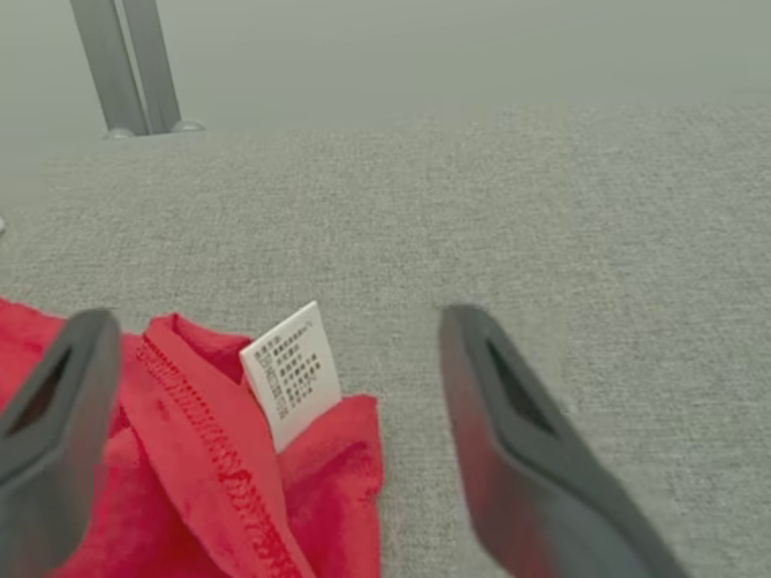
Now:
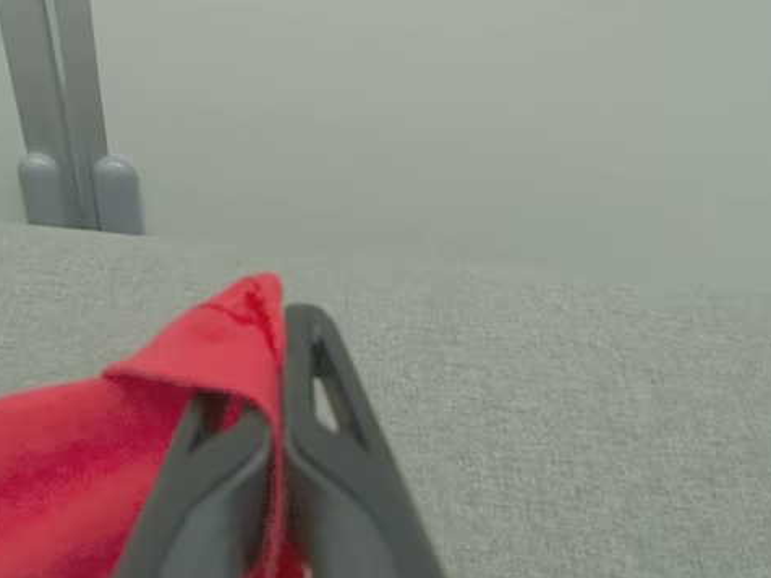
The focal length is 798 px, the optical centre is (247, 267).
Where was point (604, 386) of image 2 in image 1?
[676, 132]
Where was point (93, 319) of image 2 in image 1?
[221, 161]
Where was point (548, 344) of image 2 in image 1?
[620, 118]
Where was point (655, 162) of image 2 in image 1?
[690, 33]
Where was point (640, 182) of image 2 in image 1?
[679, 54]
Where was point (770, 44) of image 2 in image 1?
out of view
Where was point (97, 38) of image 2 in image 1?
[161, 7]
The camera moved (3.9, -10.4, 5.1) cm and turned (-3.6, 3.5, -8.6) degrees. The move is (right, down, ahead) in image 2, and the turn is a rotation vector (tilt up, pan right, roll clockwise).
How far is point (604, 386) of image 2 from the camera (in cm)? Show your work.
Match in image 1: (676, 132)
Lens distortion: small
With the camera's turn undone = (676, 132) rotated by (3.6, -3.5, 8.6) degrees = (638, 146)
Shift in y = 146 - 386 = -240 px
Pixels from centre = 146 - 267 = -121 px
Depth = (focal length * move down - pixels from centre * move ahead) / shift = (798 * (-10.4) - (-121) * 5.1) / (-240) = (-8299.2 - (-617.1)) / (-240) = -7682.1 / (-240) = 32.0 cm
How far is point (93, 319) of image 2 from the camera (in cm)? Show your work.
Match in image 1: (221, 161)
Lens distortion: small
With the camera's turn undone = (221, 161) rotated by (3.6, -3.5, 8.6) degrees = (192, 103)
Shift in y = 103 - 319 = -216 px
Pixels from centre = 103 - 267 = -164 px
Depth = (focal length * move down - pixels from centre * move ahead) / shift = (798 * (-10.4) - (-164) * 5.1) / (-216) = (-8299.2 - (-836.4)) / (-216) = -7462.8 / (-216) = 34.6 cm
